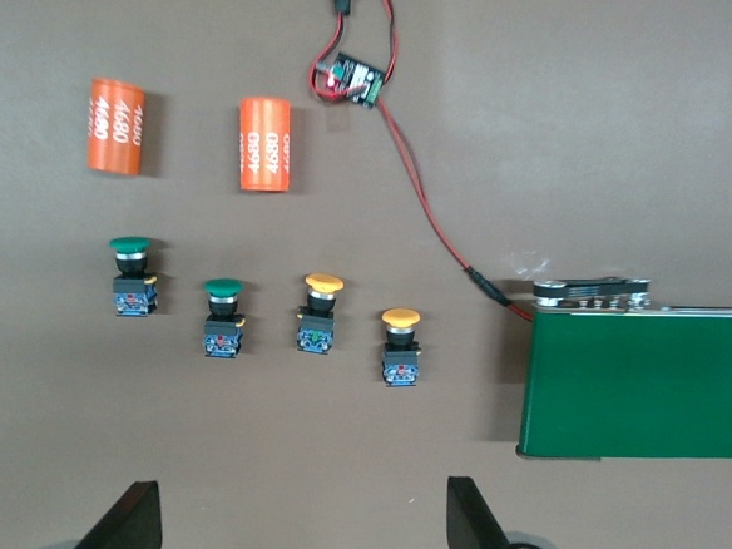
If the green-capped button @ column 226, row 287 shifted slightly left in the frame, would the horizontal distance between the green-capped button @ column 226, row 287 and the yellow-capped button @ column 399, row 318 shrink? Return JSON. -> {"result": "no"}
Suppose a caption reads 'the yellow-capped button @ column 399, row 318 appears on the right side of the green-capped button @ column 226, row 287'. Is the caption correct? Return JSON. -> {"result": "yes"}
